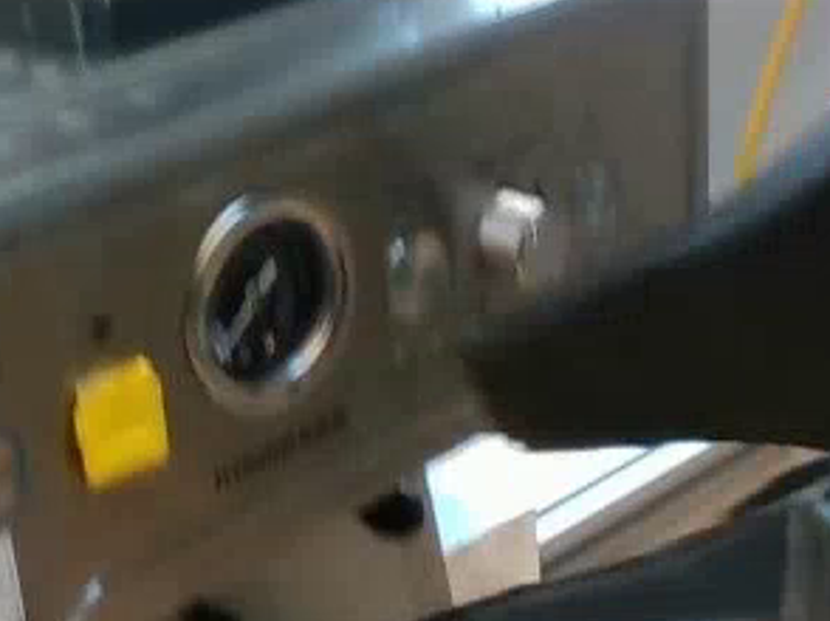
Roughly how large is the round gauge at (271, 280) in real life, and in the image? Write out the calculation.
Physical size ≈ 4.4 cm
Edges: (248, 410), (286, 202)
Apparent size = √((286 − 248)² + (410 − 202)²) = 211 px
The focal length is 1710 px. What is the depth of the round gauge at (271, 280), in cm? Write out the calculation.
Depth = focal length × physical size / apparent size = 1710 × 4.4 / 211 = 35.7 cm
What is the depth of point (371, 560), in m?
0.560
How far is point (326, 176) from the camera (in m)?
0.353
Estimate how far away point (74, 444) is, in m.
0.325
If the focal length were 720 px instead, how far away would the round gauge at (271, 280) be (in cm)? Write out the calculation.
Depth = focal length × physical size / apparent size = 720 × 4.4 / 211 = 15.0 cm
